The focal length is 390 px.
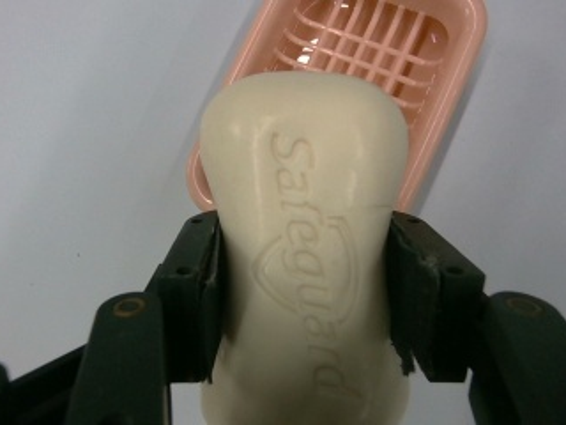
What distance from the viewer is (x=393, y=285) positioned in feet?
0.29

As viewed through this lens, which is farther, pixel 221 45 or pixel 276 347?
pixel 221 45

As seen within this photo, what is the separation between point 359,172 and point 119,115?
0.520 feet

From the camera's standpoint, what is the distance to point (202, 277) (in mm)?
74

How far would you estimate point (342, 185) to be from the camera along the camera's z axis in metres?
0.08

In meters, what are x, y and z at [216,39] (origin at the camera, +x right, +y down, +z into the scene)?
(-0.034, -0.088, 0.195)

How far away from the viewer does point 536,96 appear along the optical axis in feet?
0.56

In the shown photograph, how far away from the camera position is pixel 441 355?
73 millimetres

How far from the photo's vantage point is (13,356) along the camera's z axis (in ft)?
0.62

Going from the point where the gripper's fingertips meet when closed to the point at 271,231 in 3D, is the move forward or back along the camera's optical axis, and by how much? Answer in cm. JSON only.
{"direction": "back", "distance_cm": 3.2}

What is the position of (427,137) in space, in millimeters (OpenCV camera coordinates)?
(54, -28, 145)

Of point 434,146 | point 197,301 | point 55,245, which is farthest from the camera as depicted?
point 55,245

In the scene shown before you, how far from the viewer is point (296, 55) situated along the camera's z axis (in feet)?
0.59

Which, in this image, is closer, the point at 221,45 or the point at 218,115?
the point at 218,115

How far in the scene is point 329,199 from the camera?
81 millimetres

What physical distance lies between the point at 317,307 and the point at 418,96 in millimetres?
117

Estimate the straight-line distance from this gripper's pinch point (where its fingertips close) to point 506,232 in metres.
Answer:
0.10

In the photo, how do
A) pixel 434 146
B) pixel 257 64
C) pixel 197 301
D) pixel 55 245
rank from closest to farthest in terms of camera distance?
pixel 197 301 < pixel 434 146 < pixel 257 64 < pixel 55 245

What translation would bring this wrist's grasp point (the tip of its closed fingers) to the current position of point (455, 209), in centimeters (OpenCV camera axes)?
(6.9, -0.9, 5.6)

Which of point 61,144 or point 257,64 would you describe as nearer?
point 257,64

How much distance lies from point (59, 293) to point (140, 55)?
0.13 metres

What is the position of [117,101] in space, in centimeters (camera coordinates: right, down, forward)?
(-8.7, -5.8, 19.8)

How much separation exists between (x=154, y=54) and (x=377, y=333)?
18.0 cm

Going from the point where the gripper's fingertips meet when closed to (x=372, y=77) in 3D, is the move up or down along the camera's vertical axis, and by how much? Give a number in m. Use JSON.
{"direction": "up", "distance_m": 0.067}

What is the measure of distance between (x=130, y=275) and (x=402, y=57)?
160 millimetres

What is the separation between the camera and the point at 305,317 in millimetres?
82

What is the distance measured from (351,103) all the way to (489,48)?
0.13m
